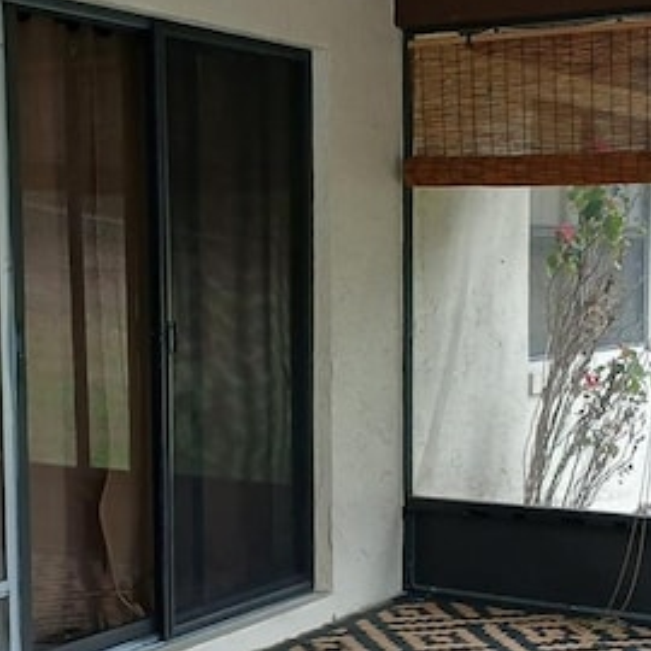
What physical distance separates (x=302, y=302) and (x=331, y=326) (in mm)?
136

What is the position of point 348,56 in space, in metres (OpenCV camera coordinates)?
(0.08, -0.95, 5.35)

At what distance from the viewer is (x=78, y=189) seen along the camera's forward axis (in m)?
4.37

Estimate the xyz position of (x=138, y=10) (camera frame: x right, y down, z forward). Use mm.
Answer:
(-548, -921, 4437)

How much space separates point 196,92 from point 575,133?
1.39 meters

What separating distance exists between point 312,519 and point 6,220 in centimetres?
176

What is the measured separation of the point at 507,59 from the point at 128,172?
5.25ft

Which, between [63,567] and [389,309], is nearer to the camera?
[63,567]

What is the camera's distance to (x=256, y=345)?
5118 mm

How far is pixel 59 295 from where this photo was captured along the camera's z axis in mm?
4321

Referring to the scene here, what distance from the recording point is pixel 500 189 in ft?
18.2

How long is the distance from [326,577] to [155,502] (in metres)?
0.94

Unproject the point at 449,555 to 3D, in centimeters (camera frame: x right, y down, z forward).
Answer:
(48, 89, 565)

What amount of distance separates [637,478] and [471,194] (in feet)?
4.08

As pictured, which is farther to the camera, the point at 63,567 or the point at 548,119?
the point at 548,119

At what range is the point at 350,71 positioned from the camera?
5362 mm

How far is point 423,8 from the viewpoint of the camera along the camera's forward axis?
553 centimetres

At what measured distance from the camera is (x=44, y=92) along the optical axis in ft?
13.9

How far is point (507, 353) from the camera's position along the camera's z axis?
5579 millimetres

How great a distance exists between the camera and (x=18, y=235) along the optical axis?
4.15 metres
